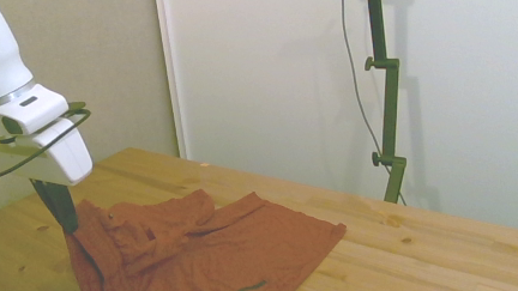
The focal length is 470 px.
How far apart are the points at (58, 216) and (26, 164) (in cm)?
9.2
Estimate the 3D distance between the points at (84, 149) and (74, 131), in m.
0.025
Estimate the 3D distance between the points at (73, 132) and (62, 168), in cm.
4.4
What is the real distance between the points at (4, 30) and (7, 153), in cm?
17.5
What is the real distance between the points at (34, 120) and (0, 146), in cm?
14.3
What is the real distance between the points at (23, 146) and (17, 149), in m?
0.020
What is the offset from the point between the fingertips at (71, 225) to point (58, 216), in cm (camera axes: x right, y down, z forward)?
-1.4, -1.8, -1.7
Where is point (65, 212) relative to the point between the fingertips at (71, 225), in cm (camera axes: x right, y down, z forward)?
-0.2, -2.4, -2.2
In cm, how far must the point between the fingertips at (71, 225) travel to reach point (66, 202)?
4.4
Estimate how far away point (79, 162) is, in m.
0.572
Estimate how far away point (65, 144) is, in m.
0.562
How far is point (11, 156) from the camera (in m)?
0.639
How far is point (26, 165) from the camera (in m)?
0.623
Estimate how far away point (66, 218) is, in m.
0.659
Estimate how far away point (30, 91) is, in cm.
58.8
